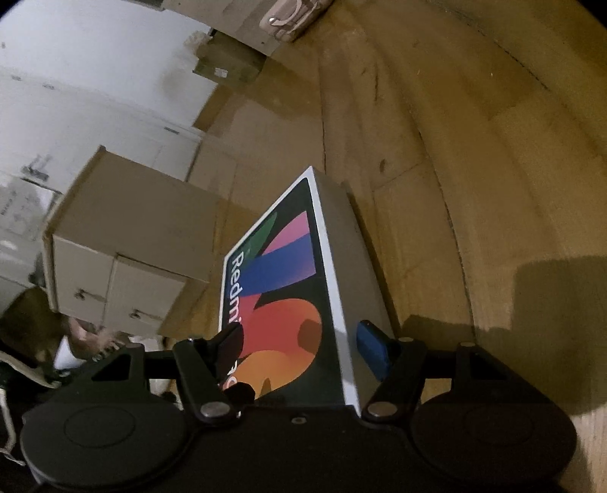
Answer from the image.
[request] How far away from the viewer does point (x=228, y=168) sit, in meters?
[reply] 0.754 m
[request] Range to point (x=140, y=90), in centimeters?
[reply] 129.9 cm
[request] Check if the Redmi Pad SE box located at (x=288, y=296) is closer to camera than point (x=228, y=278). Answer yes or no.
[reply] yes
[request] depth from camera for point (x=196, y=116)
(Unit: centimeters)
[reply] 155.9 cm
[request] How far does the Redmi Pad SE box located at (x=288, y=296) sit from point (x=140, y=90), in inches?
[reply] 71.8 in
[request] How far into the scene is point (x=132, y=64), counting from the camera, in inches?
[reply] 44.4 in
